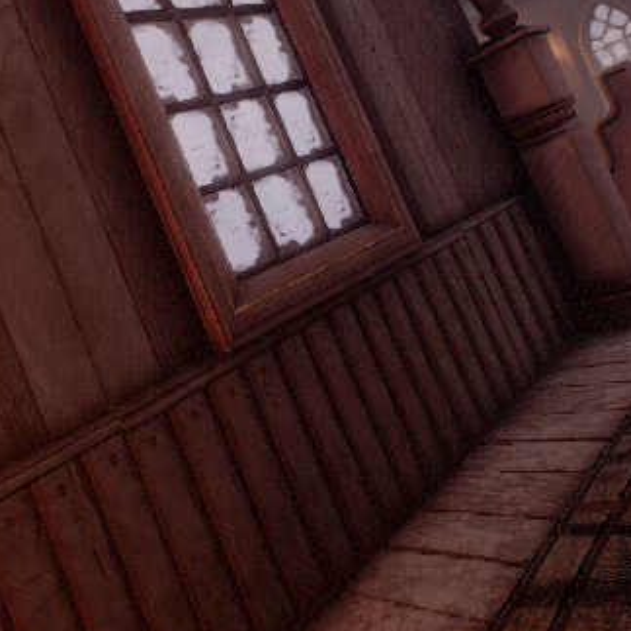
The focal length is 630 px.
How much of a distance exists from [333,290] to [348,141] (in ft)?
2.39

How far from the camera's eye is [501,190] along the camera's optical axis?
3.59 m

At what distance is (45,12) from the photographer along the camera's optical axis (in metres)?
1.85

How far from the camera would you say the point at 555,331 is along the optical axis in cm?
355

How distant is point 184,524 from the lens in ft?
6.18

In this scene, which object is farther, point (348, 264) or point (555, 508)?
point (348, 264)

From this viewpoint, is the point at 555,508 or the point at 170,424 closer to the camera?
the point at 170,424

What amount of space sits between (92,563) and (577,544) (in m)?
1.32

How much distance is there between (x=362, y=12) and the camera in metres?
3.06

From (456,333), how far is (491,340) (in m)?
0.26

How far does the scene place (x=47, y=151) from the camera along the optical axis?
179cm

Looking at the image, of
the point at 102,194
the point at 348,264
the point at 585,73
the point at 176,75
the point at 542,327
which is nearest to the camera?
the point at 102,194

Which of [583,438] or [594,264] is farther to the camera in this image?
[594,264]

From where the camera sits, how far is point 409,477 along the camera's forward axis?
2.56m

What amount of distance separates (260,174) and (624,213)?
2274 millimetres

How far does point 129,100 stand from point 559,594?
6.05 ft

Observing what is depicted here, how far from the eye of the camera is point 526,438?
9.13ft

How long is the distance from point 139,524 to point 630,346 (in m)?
2.53

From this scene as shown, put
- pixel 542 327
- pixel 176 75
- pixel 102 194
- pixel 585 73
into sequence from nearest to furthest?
pixel 102 194, pixel 542 327, pixel 176 75, pixel 585 73

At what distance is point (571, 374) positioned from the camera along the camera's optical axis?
3.25m

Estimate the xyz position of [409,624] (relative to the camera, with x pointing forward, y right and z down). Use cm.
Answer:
(196, 24, 83)

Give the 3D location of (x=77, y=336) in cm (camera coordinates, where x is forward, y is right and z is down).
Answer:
(178, -70, 6)

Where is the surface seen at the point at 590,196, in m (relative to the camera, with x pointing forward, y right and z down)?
(3.50, 1.45, -0.67)
